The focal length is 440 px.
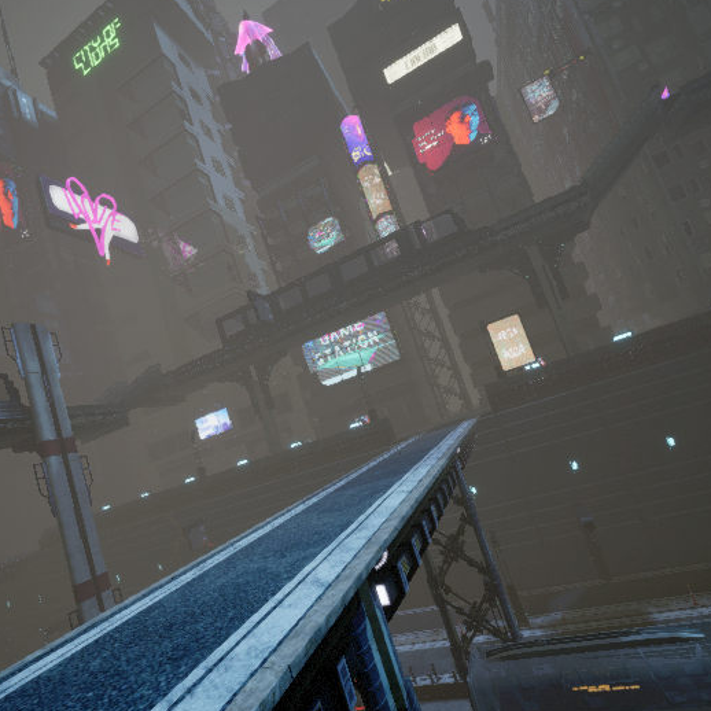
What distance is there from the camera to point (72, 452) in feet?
88.9

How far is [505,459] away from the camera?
3063cm

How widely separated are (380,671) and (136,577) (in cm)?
4411

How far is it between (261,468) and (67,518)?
15142mm

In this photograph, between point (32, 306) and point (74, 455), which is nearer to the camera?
point (74, 455)

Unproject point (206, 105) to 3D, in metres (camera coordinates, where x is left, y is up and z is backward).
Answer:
(23.48, 38.67, -69.80)

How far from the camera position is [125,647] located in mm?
4888

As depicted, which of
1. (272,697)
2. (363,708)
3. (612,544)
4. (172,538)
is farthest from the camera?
(172,538)

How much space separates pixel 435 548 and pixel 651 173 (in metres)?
34.2

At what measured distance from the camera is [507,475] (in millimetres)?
30726

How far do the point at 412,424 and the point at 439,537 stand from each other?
44.1ft

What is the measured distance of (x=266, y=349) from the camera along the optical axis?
1538 inches

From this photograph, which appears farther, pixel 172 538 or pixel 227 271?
pixel 227 271

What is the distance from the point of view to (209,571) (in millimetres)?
7671

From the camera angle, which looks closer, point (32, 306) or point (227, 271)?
point (227, 271)

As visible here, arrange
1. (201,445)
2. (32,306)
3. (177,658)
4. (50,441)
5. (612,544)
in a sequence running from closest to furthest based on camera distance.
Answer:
(177,658) → (50,441) → (612,544) → (201,445) → (32,306)

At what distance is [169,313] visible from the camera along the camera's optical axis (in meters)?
59.2

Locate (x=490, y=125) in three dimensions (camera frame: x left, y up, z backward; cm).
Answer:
(-1174, 2011, -4148)

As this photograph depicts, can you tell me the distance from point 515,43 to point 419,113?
27252mm

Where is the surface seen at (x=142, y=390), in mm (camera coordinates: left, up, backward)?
(18834, -3179, -37151)

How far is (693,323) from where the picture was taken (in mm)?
28690

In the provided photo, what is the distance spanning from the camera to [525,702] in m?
14.2

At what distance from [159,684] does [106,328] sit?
77.6 metres
